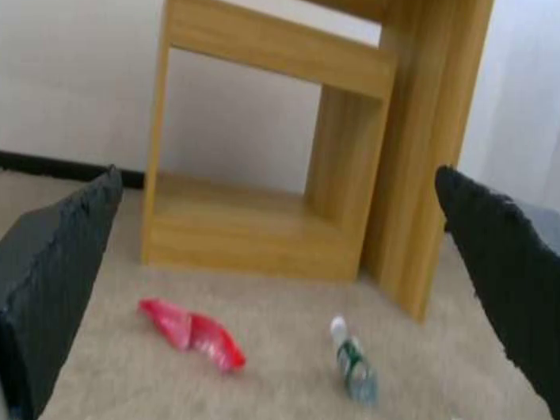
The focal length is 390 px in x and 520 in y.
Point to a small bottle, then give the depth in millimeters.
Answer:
(353, 365), 683 millimeters

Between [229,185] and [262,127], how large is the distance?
24.0 cm

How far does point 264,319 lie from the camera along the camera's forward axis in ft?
2.75

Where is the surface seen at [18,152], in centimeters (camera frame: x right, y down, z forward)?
(-84.9, -13.9, 116.8)

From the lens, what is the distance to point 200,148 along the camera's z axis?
135.8cm

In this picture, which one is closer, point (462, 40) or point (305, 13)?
point (462, 40)

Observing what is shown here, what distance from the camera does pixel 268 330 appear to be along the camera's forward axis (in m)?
0.81

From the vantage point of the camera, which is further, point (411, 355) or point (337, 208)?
point (337, 208)

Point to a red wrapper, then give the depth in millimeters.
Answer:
[192,332], 681 millimeters

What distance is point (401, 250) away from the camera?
3.457ft

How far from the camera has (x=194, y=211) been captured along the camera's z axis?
100.0cm

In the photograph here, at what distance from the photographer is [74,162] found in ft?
4.02

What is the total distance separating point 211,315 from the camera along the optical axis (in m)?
0.80

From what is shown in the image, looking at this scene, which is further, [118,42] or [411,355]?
[118,42]

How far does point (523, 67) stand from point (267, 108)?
1209 millimetres

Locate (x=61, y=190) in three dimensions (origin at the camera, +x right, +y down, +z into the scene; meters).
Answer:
(-0.694, -0.045, 1.159)

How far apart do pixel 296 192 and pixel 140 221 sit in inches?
25.34

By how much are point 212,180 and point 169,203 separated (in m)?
0.28

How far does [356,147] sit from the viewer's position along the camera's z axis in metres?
1.11
